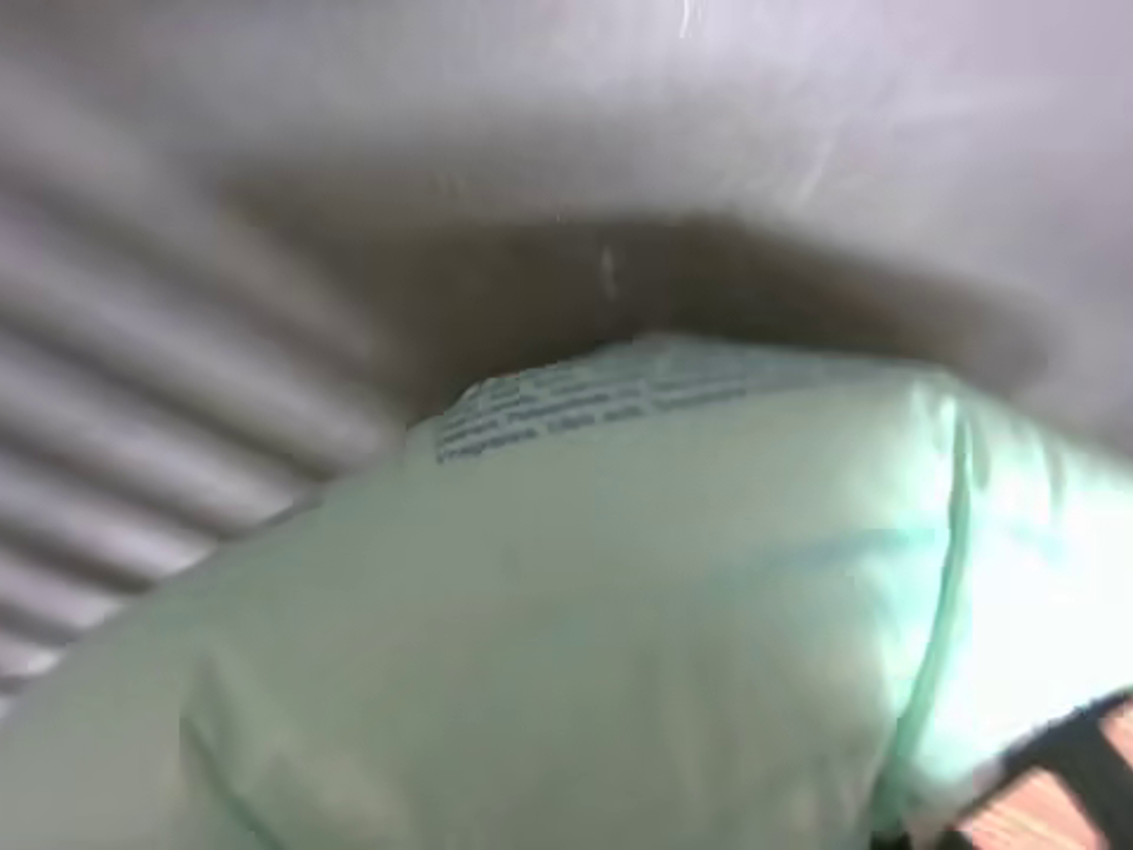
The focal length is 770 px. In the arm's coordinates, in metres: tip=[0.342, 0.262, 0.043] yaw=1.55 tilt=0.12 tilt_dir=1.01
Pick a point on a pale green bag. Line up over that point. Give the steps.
Pale green bag: pixel (619, 617)
Where the gripper would land: (565, 469)
Error right in the image ≈ 0.003 m
Error up in the image ≈ 0.021 m, after correcting for the viewing angle (in raw pixels, the point is below the landing spot)
Image right, in the arm's axes = (cos(yaw), sin(yaw)) = (cos(1.55), sin(1.55)) = (0.021, 1.000)
Image up, in the arm's axes = (-sin(yaw), cos(yaw)) = (-1.000, 0.021)
Move = error right × image right + error up × image up = 0.003 × (0.021, 1.000) + 0.021 × (-1.000, 0.021) = (-0.021, 0.003) m
New position = tip + move = (0.342, 0.262) + (-0.021, 0.003) = (0.321, 0.265) m
Distance to move = √((-0.021)² + 0.003²) = 0.021 m
Already lined up (within 0.02 m)? 0.021 ≥ 0.02, so no
